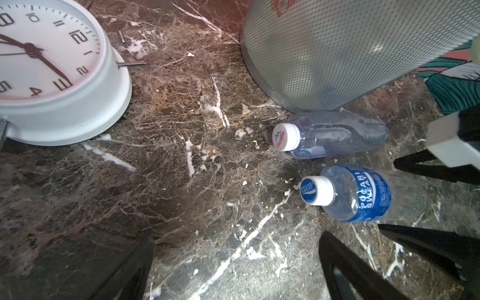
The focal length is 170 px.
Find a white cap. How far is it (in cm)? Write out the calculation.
Position in the image: (285, 134)
Edge pixels: (272, 137), (300, 137)
Apparent span = 300 - 272 = 28 px
True span ≈ 3.3 cm
Depth = focal length * true span / apparent span = 170 * 3.3 / 28 = 20.0 cm
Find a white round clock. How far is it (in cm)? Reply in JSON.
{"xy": [65, 88], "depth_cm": 12.8}
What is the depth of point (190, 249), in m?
0.162
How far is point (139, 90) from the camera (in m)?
0.191
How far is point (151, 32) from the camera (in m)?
0.219
